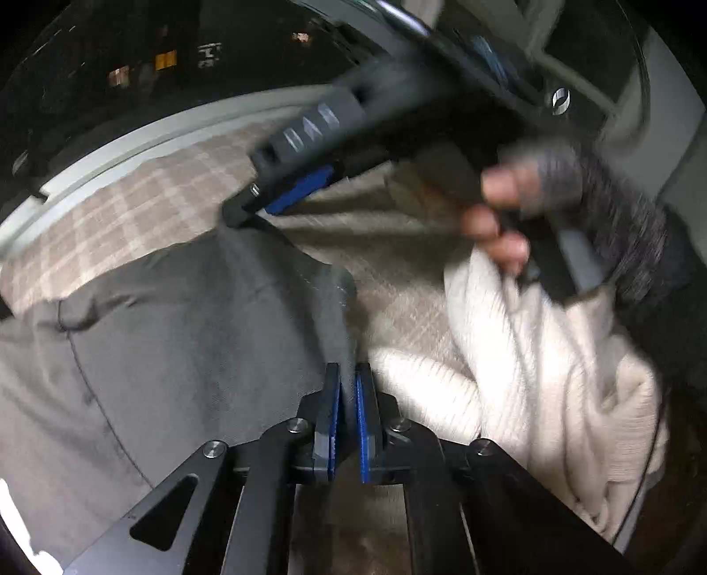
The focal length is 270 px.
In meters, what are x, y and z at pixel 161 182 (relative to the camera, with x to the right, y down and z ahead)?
(-0.170, -0.104, 0.187)

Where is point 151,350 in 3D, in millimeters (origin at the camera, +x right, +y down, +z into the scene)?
(-107, 28, 116)

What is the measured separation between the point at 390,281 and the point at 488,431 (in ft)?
0.365

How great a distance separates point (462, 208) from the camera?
126mm

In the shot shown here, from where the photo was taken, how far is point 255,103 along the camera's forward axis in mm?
290

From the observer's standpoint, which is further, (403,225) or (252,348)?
(403,225)

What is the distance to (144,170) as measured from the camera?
192 mm

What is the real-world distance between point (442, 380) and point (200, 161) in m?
0.267

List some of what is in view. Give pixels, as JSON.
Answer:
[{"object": "grey knit sleeve", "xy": [618, 212]}, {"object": "cream knitted sweater", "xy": [530, 376]}]

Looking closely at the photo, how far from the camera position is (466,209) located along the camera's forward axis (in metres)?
0.124

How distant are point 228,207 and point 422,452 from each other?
15.9 cm

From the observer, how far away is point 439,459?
63 mm

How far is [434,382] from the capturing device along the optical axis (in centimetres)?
11.2

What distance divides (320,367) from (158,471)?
10.1cm

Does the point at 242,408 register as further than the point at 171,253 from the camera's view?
No

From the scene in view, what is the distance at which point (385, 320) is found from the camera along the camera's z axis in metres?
0.159

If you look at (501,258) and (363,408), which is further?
(501,258)

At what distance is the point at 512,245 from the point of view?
0.127 meters
